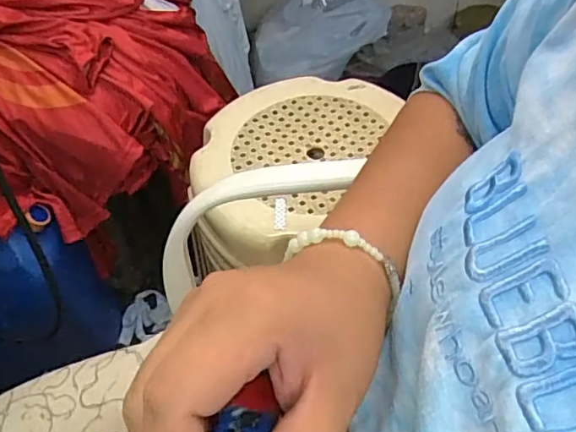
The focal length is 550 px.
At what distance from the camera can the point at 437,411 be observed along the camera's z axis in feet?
0.645

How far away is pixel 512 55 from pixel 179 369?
0.736ft

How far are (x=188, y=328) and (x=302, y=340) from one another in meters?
0.040

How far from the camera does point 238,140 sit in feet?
2.365

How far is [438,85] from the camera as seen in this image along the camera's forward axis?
354 millimetres

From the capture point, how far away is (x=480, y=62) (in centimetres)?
30.5

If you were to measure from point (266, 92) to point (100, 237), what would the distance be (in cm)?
41.8

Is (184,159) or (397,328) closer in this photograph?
(397,328)

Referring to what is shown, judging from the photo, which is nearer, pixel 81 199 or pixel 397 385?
pixel 397 385

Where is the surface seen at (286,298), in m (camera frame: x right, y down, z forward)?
(0.000, 0.029, 0.198)

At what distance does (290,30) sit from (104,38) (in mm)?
733

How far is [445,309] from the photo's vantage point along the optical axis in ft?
0.657

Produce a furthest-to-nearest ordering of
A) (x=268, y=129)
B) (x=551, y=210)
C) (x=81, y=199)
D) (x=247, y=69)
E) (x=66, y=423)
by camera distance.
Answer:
(x=247, y=69), (x=81, y=199), (x=268, y=129), (x=66, y=423), (x=551, y=210)

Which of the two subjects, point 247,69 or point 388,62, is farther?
point 388,62

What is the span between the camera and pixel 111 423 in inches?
16.89

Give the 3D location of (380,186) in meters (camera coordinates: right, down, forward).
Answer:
(0.052, -0.017, 0.310)

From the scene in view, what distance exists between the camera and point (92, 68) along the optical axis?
78.1 centimetres

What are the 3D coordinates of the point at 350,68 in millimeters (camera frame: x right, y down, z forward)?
(180, -421, 1570)

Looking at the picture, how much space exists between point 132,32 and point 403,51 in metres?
0.940

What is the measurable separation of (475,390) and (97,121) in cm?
71.5

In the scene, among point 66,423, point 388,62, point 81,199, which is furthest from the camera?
point 388,62

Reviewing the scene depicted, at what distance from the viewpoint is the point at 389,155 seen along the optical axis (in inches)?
13.30

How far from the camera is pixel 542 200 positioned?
0.601 ft
